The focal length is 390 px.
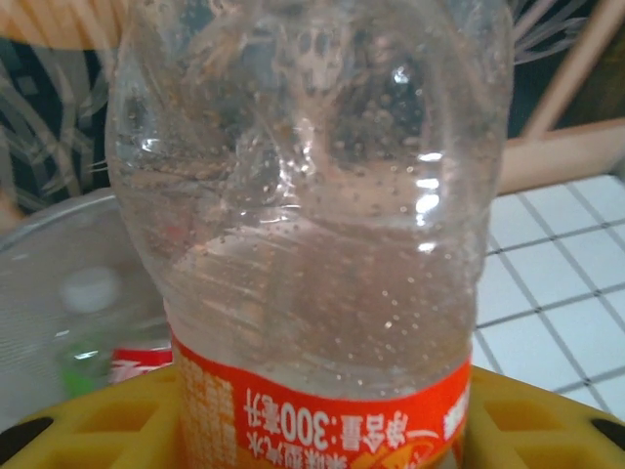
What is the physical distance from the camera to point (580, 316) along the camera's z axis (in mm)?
524

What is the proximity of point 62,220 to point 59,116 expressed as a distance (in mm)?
153

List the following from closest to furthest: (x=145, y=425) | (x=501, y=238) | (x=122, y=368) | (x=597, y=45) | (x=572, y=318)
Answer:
(x=145, y=425)
(x=122, y=368)
(x=597, y=45)
(x=572, y=318)
(x=501, y=238)

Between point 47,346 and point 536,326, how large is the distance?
1.790ft

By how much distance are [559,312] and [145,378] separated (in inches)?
23.18

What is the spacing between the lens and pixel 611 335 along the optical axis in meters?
0.508

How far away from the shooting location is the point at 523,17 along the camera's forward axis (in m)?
0.406

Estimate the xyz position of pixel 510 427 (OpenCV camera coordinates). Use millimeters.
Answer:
(38, 36, 72)

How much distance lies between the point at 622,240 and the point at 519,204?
161 mm

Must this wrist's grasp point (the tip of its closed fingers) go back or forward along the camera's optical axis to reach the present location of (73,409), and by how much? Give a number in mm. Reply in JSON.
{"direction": "back", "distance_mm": 27}

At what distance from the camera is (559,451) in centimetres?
5.8

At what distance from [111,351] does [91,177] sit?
8.56 inches

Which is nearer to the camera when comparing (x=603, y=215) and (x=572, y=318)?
(x=572, y=318)

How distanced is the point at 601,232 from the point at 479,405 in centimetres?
69.8

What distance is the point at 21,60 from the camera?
30.0cm

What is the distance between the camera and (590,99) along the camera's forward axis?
1.791 ft

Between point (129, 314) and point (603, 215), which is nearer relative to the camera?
point (129, 314)

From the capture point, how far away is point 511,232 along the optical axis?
0.607m

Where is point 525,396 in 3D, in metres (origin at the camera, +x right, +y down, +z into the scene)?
(0.040, 0.030, 0.071)

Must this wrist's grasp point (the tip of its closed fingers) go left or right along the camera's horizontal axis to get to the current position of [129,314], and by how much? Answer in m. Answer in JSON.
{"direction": "left", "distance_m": 0.131}

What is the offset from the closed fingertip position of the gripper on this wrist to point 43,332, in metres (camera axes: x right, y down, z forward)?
(-0.183, 0.031, 0.166)

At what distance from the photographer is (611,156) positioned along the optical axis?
0.689 meters

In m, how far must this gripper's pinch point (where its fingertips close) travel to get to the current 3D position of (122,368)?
0.196

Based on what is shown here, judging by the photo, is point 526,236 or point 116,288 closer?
point 116,288

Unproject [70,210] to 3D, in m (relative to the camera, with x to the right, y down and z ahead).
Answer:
(-0.154, -0.017, 0.246)

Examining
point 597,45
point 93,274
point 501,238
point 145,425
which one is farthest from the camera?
point 501,238

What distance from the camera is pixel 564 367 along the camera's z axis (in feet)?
1.578
